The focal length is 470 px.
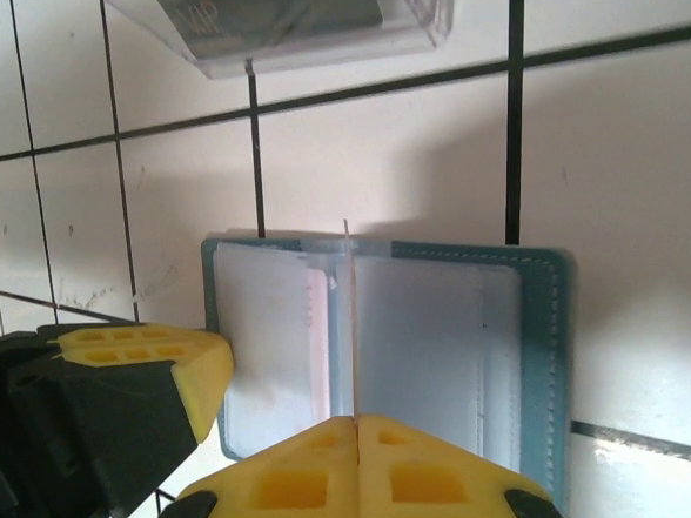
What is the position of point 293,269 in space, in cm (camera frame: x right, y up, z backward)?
(-2.0, -0.4, -17.5)

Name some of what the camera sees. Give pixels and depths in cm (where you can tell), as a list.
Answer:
- thin pale strip [355, 351]
- tray [424, 14]: 13.7 cm
- dark card [266, 14]: 14.9 cm
- holder [542, 361]: 12.9 cm

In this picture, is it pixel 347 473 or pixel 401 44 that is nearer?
pixel 347 473

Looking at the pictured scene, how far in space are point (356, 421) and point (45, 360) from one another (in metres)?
0.124

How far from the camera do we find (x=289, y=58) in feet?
0.553

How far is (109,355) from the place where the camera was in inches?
6.48

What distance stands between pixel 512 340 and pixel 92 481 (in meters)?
0.144

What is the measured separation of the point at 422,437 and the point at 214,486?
0.114 ft

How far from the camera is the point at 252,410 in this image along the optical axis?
197mm

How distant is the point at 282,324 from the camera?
0.585 ft

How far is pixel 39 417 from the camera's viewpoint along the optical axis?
14.0 centimetres

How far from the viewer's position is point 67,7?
249mm

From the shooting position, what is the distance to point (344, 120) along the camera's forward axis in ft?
0.522

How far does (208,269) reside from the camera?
0.205 m

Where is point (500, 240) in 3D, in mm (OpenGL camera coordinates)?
(45, 5, -134)

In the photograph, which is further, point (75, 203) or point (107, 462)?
point (75, 203)

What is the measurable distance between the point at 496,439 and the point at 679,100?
0.103 m

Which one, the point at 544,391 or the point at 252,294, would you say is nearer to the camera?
the point at 544,391
